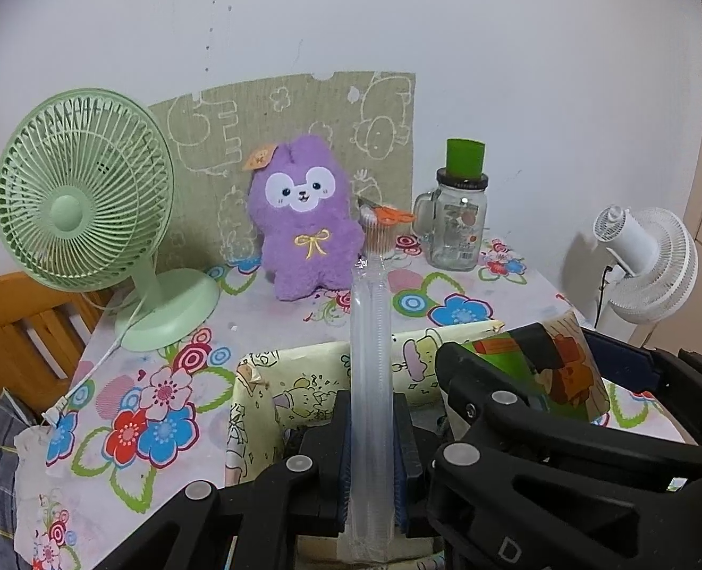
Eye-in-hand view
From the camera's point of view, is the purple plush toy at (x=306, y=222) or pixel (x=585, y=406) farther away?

The purple plush toy at (x=306, y=222)

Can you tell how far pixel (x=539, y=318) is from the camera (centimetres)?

36.6 centimetres

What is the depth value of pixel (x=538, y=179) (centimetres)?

56.2 centimetres

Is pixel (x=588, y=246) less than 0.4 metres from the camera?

No

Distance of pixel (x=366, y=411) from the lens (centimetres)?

9.3 centimetres

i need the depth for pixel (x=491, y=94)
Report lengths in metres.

0.453 metres

